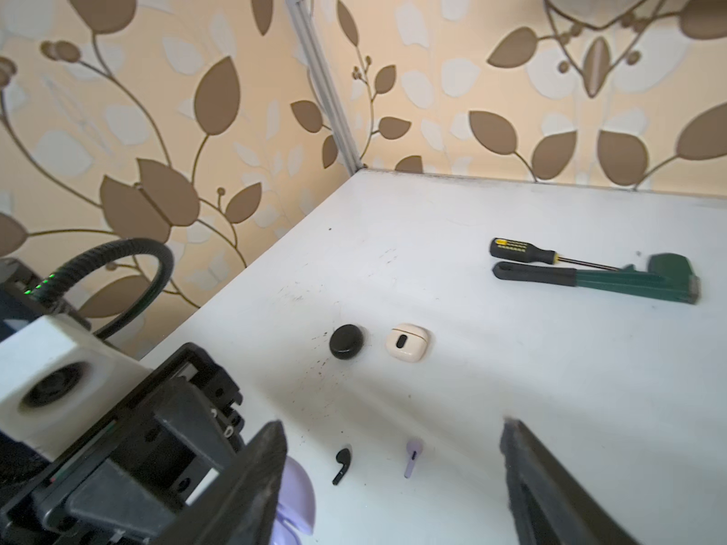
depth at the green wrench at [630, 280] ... 33.9 cm
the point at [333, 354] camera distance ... 43.4 cm
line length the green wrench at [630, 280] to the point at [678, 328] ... 6.4 cm
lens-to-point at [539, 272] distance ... 39.7 cm
